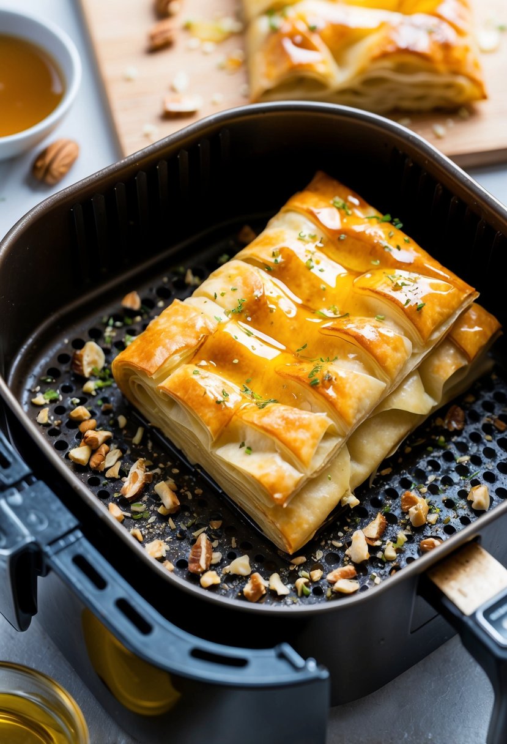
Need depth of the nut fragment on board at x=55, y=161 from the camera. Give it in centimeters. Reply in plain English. From where the picture was taken, the nut fragment on board at x=55, y=161 is about 73.6 cm away.
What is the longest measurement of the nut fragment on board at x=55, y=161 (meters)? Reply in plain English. At its longest, the nut fragment on board at x=55, y=161 measures roughly 0.028 m.
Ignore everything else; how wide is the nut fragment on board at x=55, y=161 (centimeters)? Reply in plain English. Side to side, the width of the nut fragment on board at x=55, y=161 is about 1.8 cm.
